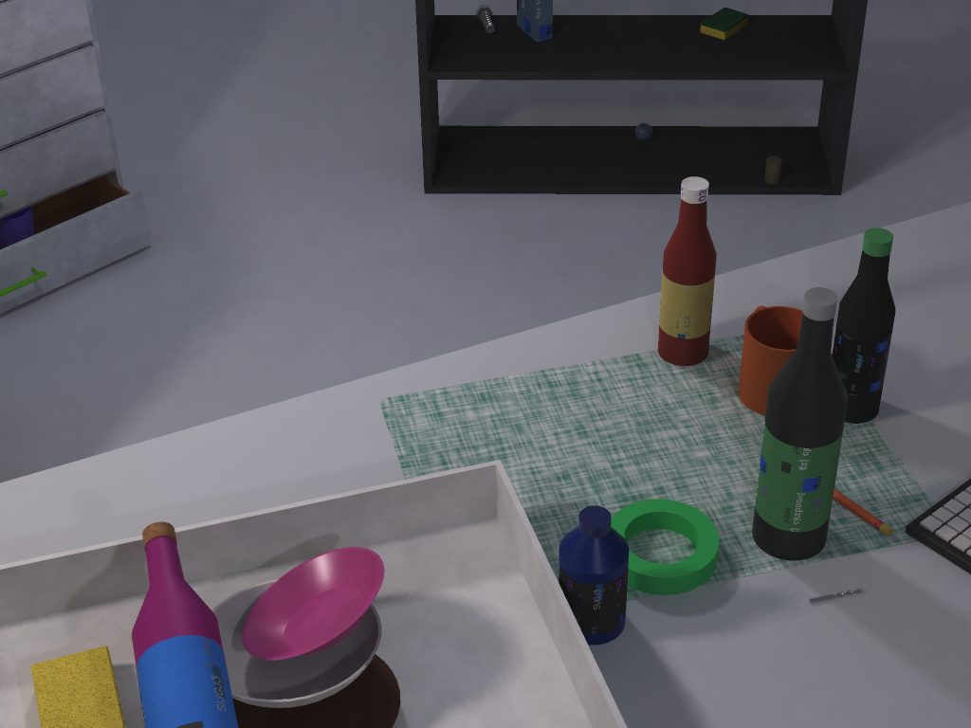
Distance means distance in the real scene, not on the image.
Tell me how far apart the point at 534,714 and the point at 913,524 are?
0.459 metres

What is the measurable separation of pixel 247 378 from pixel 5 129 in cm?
67.0

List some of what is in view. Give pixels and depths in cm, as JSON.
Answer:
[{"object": "pen", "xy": [862, 513], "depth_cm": 168.4}]

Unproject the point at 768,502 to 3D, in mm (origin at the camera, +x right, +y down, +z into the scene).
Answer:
(282, 139, 1614)

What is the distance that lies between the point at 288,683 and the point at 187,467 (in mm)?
370

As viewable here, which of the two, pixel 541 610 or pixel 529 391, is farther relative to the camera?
pixel 529 391

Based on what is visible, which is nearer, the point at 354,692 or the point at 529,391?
the point at 354,692

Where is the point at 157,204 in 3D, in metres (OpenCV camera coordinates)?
(-0.697, -0.340, 3.444)

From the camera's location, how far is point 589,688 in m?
1.456

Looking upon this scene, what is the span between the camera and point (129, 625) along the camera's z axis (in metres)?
1.583

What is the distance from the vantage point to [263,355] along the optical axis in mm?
3013

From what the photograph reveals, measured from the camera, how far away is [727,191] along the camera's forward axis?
3.431 m

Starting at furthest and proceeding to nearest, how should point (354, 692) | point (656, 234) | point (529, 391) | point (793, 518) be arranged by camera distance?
point (656, 234) → point (529, 391) → point (793, 518) → point (354, 692)

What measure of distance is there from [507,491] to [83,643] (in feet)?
1.439

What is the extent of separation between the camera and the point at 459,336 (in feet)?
10.006

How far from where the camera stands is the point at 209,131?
3.691m

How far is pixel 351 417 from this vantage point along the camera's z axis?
1.837 m

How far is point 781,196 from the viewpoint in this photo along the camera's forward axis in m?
3.427
